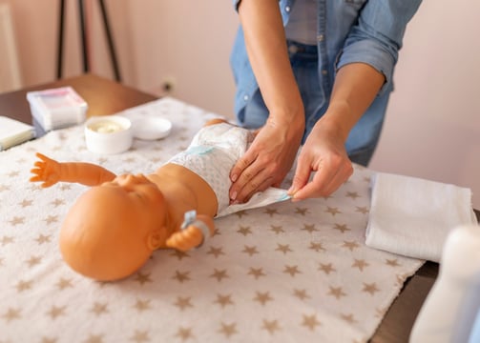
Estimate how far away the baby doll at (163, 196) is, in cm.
65.7
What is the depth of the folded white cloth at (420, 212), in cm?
84.6
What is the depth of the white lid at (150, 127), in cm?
112.1
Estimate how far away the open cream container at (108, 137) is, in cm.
101.2
